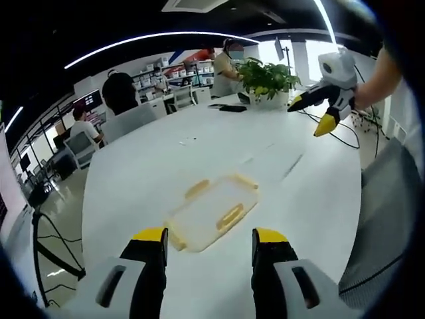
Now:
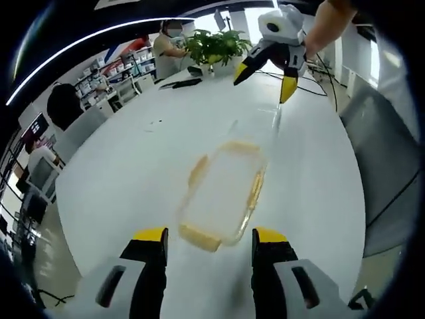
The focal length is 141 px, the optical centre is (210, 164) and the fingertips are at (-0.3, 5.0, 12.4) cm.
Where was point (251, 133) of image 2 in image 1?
[259, 172]
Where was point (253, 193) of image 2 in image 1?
[224, 221]
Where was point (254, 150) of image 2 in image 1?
[252, 187]
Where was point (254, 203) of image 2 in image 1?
[226, 229]
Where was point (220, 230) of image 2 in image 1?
[194, 239]
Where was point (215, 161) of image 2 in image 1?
[216, 187]
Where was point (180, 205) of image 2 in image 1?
[174, 210]
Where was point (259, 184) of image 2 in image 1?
[239, 215]
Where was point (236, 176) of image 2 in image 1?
[225, 204]
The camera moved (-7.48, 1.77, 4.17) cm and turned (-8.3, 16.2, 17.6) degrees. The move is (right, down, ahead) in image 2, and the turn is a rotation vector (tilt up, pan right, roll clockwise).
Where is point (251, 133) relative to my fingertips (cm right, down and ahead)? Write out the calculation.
Match in image 1: (259, 172)
Lens distortion: small
Corrected for the turn = (259, 172) rotated by (8.3, -16.2, -17.6) degrees = (215, 143)
Disparity in x = 215 − 251 = -36 px
Pixels from centre = 215 − 210 = 5 px
Depth = (focal length × move right − pixels from centre × move ahead) / disparity = (141 × (-7.48) − 5 × 4.17) / (-36) = (-1054.68 − 20.85) / (-36) = -1075.53 / (-36) = 29.9 cm
Right of the camera ≈ 9.2 cm
Down from the camera ≈ -6.9 cm
Offset = (right, down, depth) − fingertips = (9.2, -6.9, 29.9) − (-0.3, 5.0, 12.4) = (9.5, -11.9, 17.5) cm
Between the fingers? no
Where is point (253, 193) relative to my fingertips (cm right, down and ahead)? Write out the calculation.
Match in image 1: (224, 221)
Lens distortion: small
Corrected for the turn = (224, 221) rotated by (8.3, -16.2, -17.6) degrees = (198, 198)
Disparity in x = 198 − 253 = -55 px
Pixels from centre = 198 − 210 = -12 px
Depth = (focal length × move right − pixels from centre × move ahead) / disparity = (141 × (-7.48) − (-12) × 4.17) / (-55) = (-1054.68 − (-50.04)) / (-55) = -1004.64 / (-55) = 18.3 cm
Right of the camera ≈ 5.8 cm
Down from the camera ≈ 3.9 cm
Offset = (right, down, depth) − fingertips = (5.8, 3.9, 18.3) − (-0.3, 5.0, 12.4) = (6.1, -1.1, 5.9) cm
Between the fingers? no
